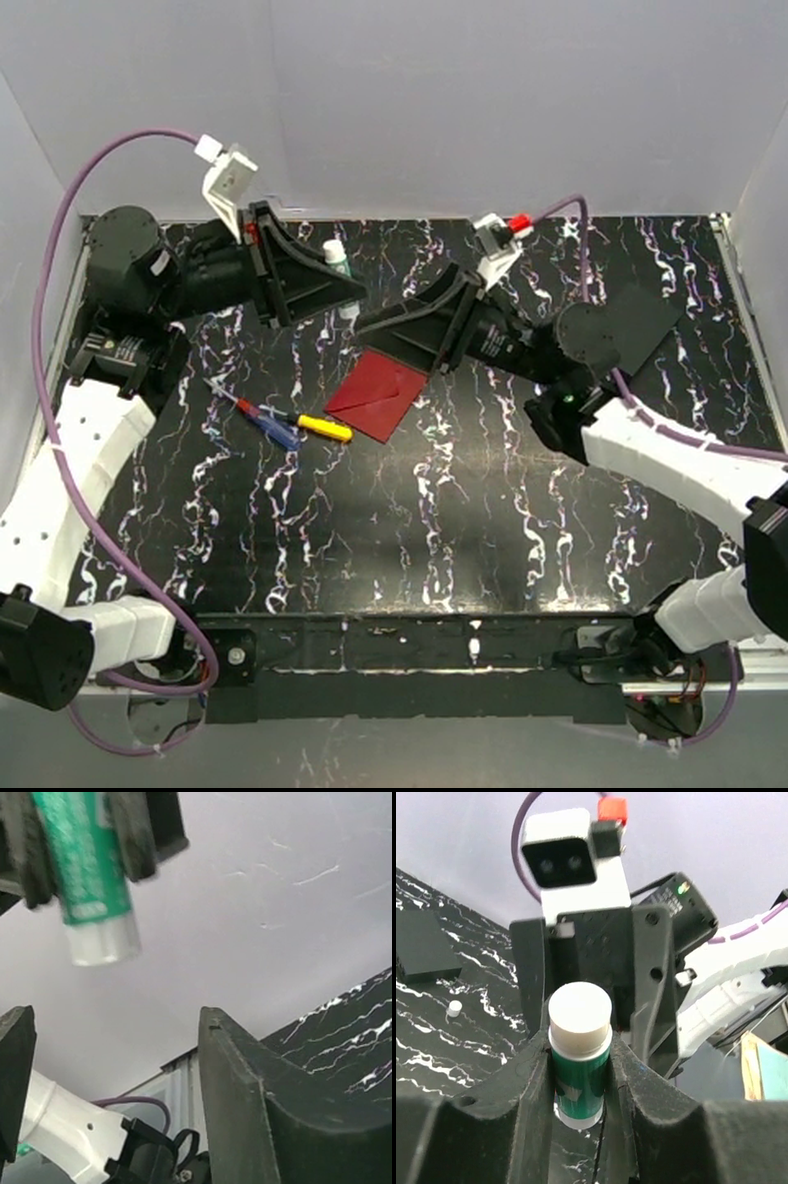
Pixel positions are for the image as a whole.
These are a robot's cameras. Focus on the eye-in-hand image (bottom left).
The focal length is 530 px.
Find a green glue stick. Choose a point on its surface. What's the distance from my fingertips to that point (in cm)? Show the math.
Where the fingertips would meet: pixel (112, 1017), depth: about 14.9 cm
Green glue stick: pixel (77, 803), depth: about 12.5 cm
Forward = object depth - fingertip depth = 12.5 - 14.9 = -2.4 cm
Right of the fingertips: about -0.7 cm
Down from the fingertips: about -5.3 cm
Straight-line distance = sqrt(forward^2 + right^2 + down^2) = sqrt((-2.4)^2 + (-0.7)^2 + (-5.3)^2) = 5.9 cm
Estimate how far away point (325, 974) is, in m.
0.735
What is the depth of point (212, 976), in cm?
76.1
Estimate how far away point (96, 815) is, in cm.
12.7
